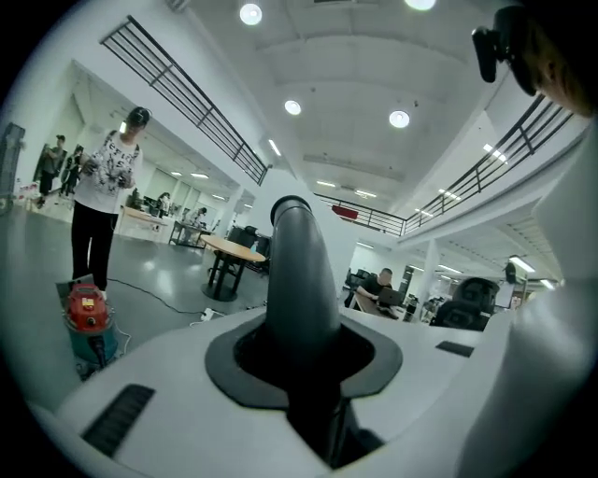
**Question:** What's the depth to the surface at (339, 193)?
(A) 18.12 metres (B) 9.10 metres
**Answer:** (B)

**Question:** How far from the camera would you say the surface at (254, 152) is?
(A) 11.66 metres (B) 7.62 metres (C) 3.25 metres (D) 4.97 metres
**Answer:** (D)

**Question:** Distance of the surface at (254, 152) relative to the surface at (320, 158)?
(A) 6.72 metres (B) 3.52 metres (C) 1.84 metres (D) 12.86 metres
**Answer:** (B)

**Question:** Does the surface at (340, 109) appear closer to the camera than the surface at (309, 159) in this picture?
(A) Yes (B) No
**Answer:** (A)

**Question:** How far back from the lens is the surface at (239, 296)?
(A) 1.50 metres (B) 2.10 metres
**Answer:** (B)

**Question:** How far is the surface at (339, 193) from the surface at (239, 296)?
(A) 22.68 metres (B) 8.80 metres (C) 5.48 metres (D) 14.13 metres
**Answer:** (B)

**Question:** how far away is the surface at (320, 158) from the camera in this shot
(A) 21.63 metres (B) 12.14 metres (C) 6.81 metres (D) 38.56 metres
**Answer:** (C)

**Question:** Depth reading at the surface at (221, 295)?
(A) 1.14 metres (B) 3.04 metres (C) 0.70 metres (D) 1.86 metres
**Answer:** (D)

